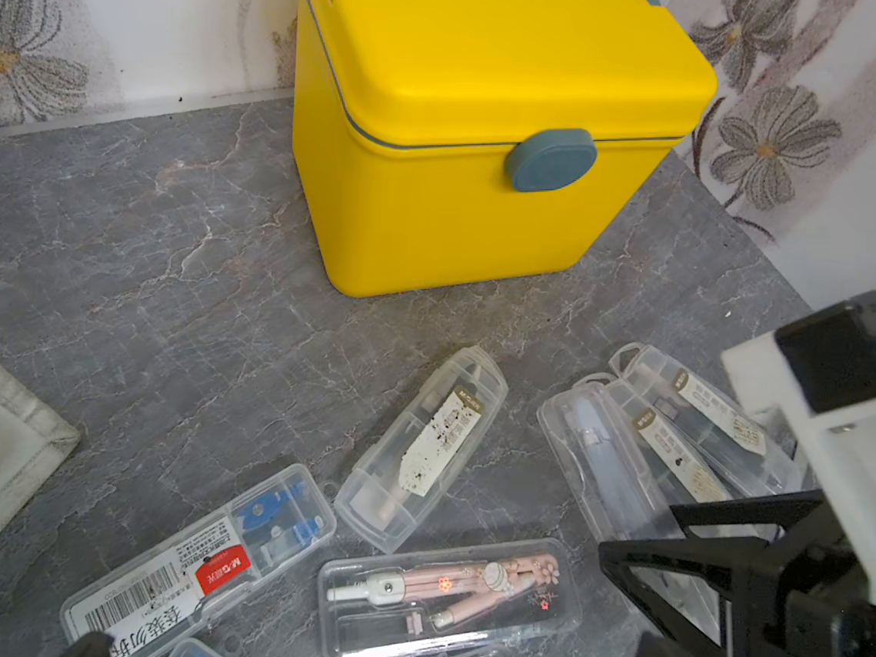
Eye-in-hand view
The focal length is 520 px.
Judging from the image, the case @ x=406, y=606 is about 14.2 cm long.
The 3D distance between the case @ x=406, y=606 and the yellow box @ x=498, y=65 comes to 24.7 cm.
